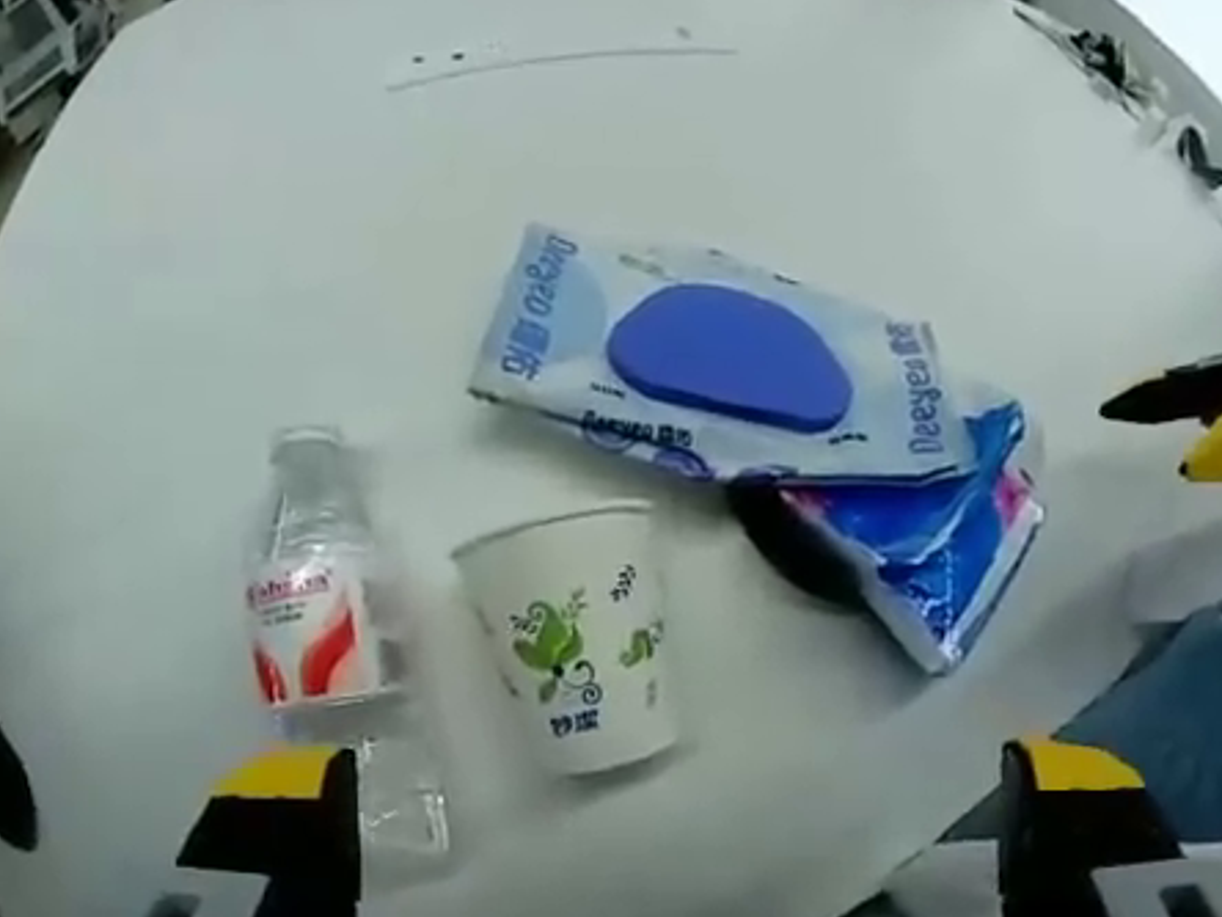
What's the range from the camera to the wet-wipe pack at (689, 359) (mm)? 242 mm
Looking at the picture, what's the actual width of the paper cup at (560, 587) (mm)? 55 mm
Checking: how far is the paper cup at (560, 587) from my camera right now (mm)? 170 mm
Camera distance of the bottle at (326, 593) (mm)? 159 mm
